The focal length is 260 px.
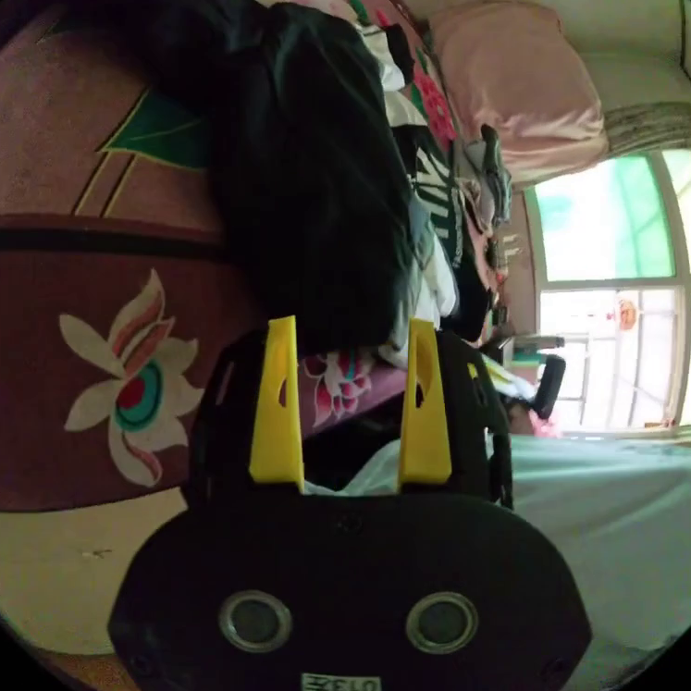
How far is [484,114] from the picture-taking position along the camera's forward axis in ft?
3.15

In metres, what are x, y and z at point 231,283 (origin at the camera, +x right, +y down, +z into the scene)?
(-0.112, -0.059, 0.237)

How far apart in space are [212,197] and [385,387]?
1.329 feet

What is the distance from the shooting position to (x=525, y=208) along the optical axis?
146.6 cm

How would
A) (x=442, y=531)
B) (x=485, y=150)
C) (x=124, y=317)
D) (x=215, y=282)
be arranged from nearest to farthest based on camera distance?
(x=442, y=531), (x=124, y=317), (x=215, y=282), (x=485, y=150)

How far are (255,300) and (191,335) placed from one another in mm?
76

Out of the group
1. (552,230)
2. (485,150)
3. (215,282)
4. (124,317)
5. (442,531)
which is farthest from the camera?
(552,230)

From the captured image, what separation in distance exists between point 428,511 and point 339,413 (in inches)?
13.45

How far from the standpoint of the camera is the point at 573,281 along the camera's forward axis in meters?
1.45

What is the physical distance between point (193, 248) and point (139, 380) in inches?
4.93

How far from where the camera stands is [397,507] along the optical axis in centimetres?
5.3

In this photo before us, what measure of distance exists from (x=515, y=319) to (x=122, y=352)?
209.7 centimetres

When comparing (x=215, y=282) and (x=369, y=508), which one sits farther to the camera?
(x=215, y=282)

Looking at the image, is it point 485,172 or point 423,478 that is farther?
point 485,172

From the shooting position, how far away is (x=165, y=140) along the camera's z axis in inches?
6.38

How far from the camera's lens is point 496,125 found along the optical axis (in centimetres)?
98.4

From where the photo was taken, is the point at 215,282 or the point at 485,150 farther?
the point at 485,150

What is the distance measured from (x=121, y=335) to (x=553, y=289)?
2250 mm

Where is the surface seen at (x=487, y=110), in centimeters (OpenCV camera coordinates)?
(78.9, -128.7, 94.2)

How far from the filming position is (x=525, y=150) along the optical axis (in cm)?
103.7

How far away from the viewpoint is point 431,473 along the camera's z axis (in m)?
0.07

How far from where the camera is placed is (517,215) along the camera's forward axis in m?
1.48

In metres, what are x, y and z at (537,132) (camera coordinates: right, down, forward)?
(1.127, -1.212, 0.934)
